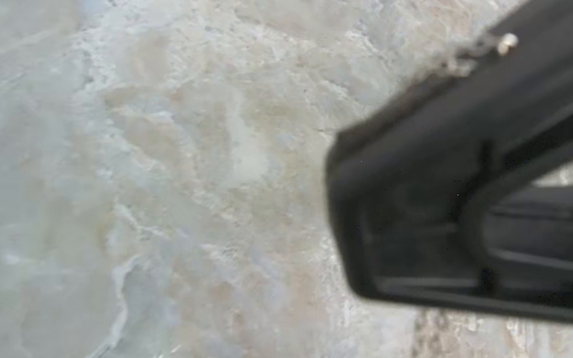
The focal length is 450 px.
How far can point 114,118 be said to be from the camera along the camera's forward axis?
0.626ft

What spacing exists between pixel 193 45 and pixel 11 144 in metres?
0.078

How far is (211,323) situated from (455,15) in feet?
0.778

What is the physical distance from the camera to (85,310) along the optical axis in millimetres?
156

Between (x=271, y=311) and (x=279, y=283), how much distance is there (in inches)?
0.40

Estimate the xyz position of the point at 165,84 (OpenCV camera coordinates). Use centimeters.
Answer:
(-4.6, -3.7, 20.3)

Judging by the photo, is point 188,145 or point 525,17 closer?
point 525,17

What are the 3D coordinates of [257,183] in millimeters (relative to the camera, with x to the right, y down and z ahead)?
(-9, 2, 190)

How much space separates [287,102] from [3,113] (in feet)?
0.332

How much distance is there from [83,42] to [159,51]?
1.06 inches

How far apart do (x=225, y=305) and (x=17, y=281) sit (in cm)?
6.0

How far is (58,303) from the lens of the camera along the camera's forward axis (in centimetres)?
15.6

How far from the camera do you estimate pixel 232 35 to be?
0.226 meters

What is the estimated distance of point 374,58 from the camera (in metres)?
0.244

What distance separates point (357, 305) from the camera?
0.567ft

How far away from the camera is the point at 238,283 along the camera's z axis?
16.9cm

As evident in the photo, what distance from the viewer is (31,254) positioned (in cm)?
16.2

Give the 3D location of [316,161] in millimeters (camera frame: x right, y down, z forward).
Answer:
(15, -7, 201)

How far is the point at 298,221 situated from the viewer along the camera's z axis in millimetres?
186
